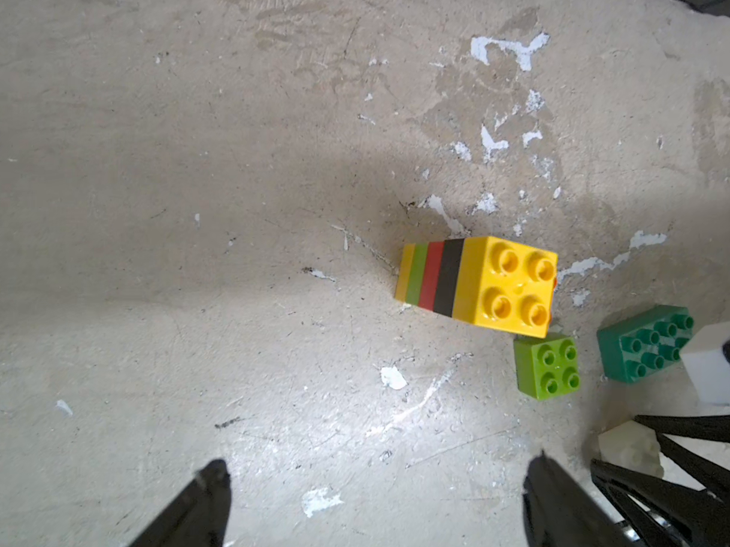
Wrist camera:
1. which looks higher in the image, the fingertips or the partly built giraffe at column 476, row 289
the partly built giraffe at column 476, row 289
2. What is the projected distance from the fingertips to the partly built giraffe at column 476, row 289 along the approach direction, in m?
around 0.066 m
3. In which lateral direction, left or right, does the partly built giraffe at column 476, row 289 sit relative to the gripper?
right
